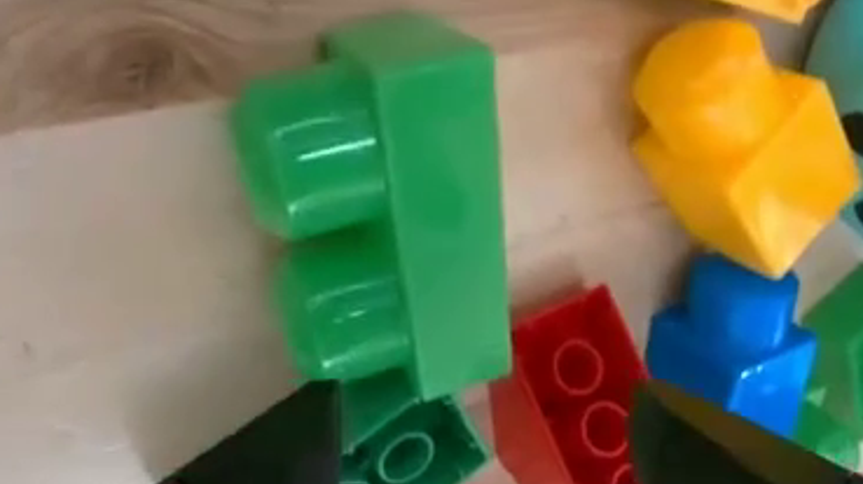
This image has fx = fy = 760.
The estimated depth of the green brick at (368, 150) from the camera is 116 mm.
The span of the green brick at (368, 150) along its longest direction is 61 mm.
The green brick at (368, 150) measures 40 mm across.
